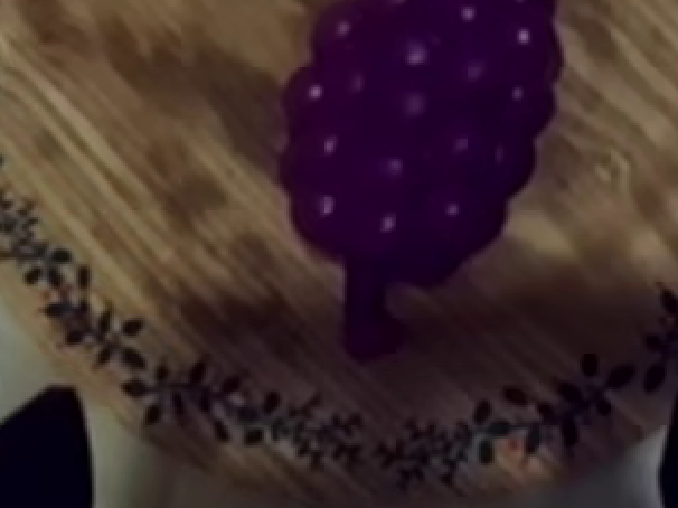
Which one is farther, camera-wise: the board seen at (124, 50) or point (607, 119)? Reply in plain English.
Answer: As for the board seen at (124, 50) and point (607, 119), the farther away is the board seen at (124, 50).
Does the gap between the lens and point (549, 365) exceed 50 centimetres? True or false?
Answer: False.
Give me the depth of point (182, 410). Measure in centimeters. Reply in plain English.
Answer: From the lens, point (182, 410) is about 30.0 centimetres away.
